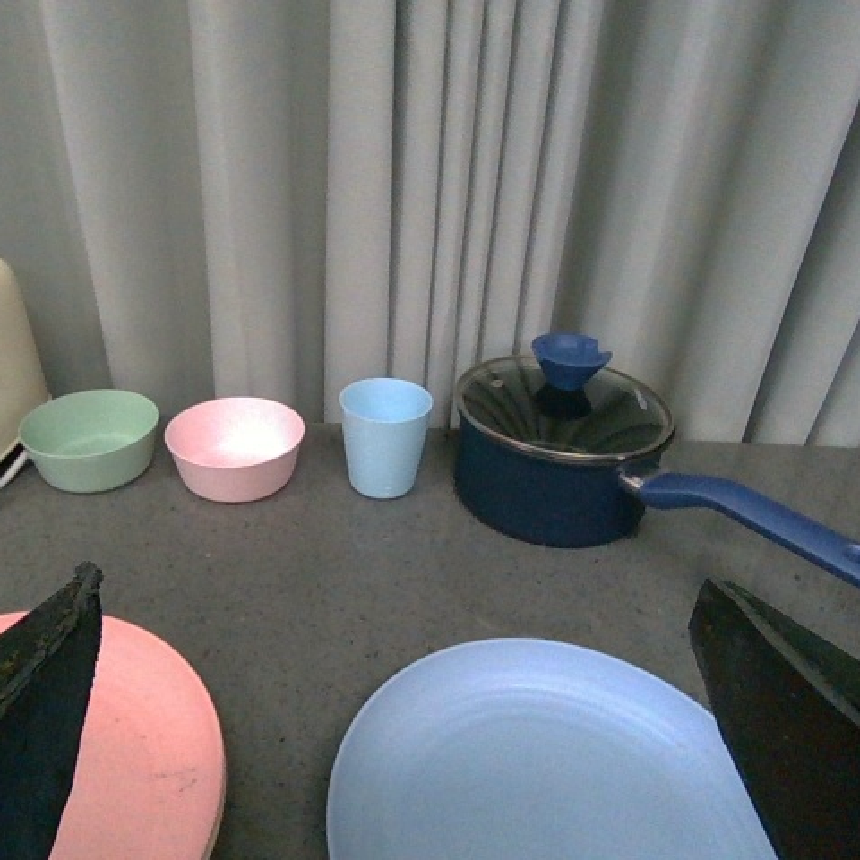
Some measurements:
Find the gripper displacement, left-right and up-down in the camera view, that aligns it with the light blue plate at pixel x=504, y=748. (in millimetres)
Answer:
Right by 86 mm and down by 271 mm.
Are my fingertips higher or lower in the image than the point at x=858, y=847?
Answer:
Higher.
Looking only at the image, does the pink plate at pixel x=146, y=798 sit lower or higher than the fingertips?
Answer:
Lower.
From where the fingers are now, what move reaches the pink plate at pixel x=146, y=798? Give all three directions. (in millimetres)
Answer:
Left by 101 mm, down by 262 mm and forward by 139 mm.
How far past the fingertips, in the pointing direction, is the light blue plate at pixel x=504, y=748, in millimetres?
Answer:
Roughly 176 mm.
